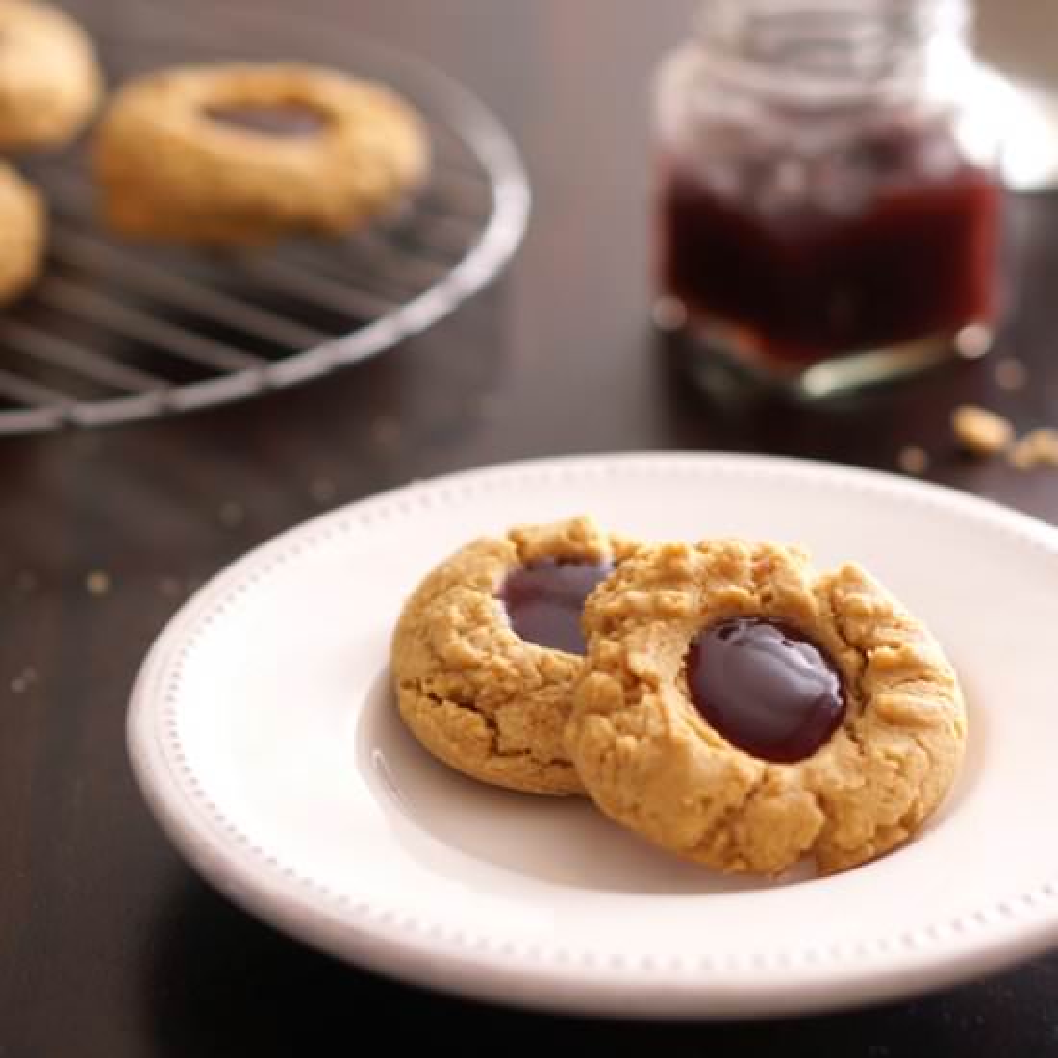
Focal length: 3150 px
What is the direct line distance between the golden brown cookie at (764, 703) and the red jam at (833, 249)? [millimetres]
171 mm.
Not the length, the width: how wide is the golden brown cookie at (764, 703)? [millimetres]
54 mm.
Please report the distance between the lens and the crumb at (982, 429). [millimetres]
589 mm.
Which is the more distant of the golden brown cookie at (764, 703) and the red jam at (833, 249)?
The red jam.
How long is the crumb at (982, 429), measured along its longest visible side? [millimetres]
12 mm.
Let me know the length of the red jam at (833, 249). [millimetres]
64 mm.
